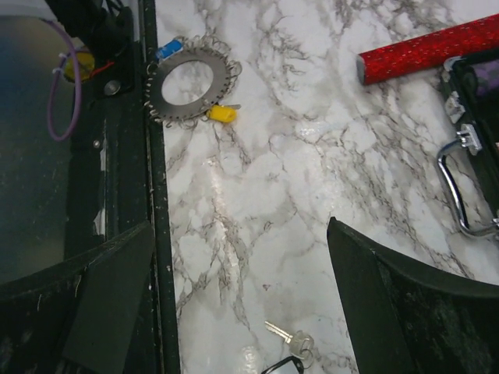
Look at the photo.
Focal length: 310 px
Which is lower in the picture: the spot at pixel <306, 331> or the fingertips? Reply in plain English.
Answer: In the picture, the spot at pixel <306, 331> appears lower than the fingertips.
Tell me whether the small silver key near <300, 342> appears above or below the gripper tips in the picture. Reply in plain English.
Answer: In the picture, the small silver key near <300, 342> is below the gripper tips.
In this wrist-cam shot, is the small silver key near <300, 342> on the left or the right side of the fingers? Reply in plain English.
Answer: In this image, the small silver key near <300, 342> sits on the gripper's right.
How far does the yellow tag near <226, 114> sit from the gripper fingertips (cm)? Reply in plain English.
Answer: The straight-line distance between the gripper tips and the yellow tag near <226, 114> is 29.5 centimetres.
